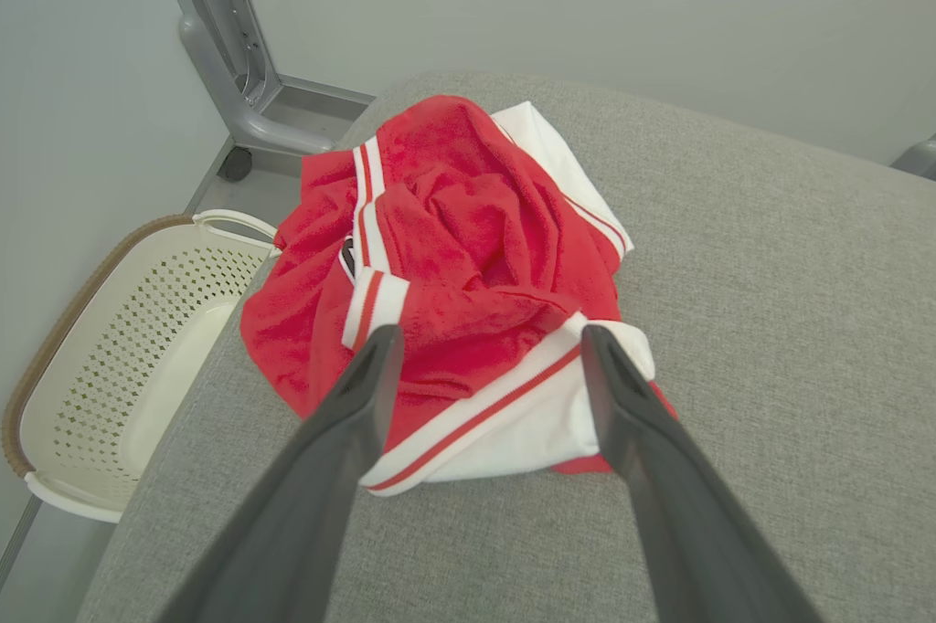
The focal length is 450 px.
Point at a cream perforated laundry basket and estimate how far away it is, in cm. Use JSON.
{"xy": [120, 366], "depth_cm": 49.0}
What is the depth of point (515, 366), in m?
0.170
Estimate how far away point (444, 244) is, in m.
0.188
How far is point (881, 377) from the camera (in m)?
0.230
